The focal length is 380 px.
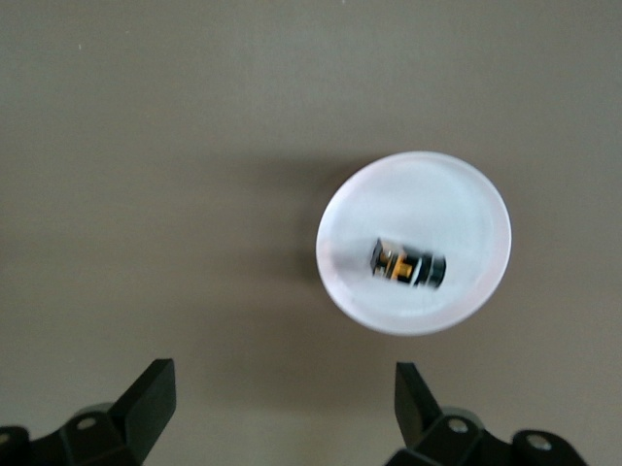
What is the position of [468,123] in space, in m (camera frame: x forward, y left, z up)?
(0.343, -0.142, 0.102)

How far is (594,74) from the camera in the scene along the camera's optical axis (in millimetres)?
324

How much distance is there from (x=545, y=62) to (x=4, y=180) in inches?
20.97

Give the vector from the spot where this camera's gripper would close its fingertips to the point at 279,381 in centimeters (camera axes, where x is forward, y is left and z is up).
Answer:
(27.1, 2.9, -11.0)

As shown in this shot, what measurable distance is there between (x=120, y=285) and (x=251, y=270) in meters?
0.149

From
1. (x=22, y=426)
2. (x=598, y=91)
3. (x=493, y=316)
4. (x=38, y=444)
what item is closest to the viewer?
(x=38, y=444)

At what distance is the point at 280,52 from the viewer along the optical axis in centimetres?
33.4

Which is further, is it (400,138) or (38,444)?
(400,138)

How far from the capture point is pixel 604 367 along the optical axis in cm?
40.4

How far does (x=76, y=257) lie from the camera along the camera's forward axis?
0.405 meters

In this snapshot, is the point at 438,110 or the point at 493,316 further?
the point at 493,316

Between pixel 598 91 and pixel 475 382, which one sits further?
pixel 475 382

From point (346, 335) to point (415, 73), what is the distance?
10.73 inches

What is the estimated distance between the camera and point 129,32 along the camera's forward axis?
336 millimetres

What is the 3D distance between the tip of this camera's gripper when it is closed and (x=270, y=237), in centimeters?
23.1

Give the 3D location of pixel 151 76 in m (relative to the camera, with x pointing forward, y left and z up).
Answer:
(0.346, 0.151, 0.147)

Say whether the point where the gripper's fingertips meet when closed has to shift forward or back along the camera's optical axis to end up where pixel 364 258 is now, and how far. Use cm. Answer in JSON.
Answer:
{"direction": "forward", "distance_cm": 21.5}

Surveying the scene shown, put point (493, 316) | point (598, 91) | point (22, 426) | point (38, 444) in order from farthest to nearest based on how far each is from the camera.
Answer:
point (22, 426)
point (493, 316)
point (598, 91)
point (38, 444)

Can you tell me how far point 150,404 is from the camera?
0.127m

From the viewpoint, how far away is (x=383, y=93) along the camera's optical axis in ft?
1.113

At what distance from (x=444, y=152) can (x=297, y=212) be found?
5.93 inches

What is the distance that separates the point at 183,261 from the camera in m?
0.399

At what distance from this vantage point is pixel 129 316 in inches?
16.63

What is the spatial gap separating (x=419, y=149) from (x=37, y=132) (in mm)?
373

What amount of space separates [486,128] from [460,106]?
0.106ft

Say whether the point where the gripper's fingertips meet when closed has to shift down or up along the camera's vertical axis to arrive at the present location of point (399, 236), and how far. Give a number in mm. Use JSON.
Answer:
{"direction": "up", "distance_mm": 58}

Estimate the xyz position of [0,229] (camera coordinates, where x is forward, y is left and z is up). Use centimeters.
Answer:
(40.1, 33.6, 0.5)
